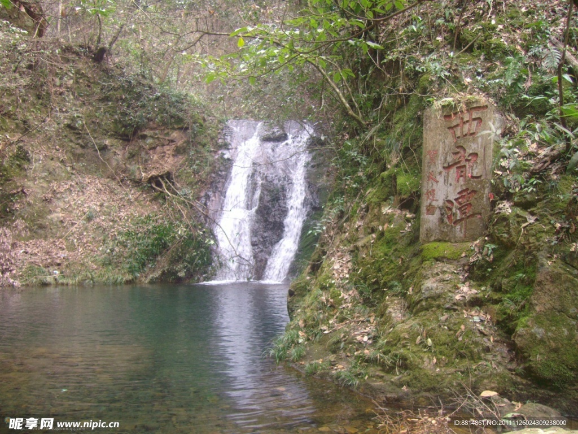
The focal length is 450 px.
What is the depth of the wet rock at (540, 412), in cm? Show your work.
Opposite edges: (513, 411), (558, 411)
Real size ≈ 31.1 cm
Apparent size = 558 - 513 = 45 px
Depth = focal length · real size / apparent size = 450 · 31.1 / 45 = 311.0 cm
